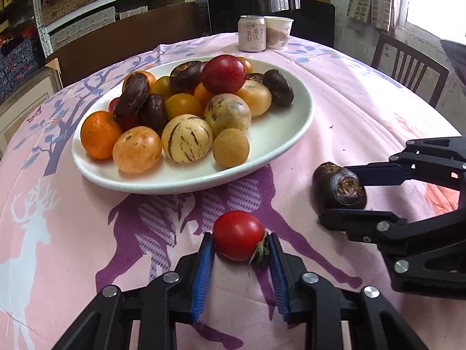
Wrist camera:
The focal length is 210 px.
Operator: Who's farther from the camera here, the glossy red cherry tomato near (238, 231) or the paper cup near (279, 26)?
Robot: The paper cup
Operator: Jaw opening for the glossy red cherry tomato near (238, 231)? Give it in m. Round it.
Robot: 0.03 meters
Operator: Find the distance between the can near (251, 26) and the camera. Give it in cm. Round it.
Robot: 34 centimeters
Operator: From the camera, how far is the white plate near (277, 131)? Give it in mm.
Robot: 184 millimeters
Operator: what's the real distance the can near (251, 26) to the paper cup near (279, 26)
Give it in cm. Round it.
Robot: 7 centimeters
